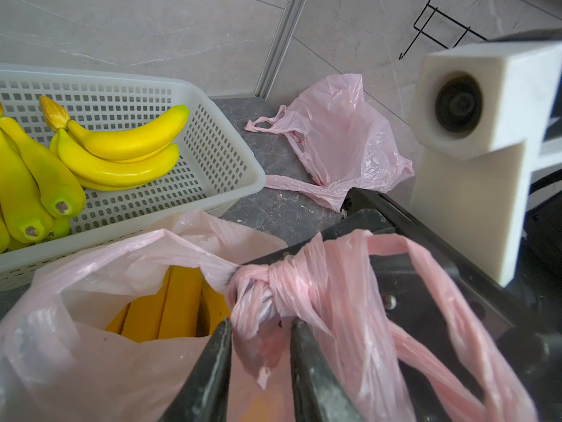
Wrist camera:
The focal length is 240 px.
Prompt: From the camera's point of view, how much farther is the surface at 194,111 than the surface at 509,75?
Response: 35.3cm

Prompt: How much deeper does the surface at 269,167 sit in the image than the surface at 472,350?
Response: 47.5cm

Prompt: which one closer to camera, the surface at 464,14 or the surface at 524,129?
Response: The surface at 524,129

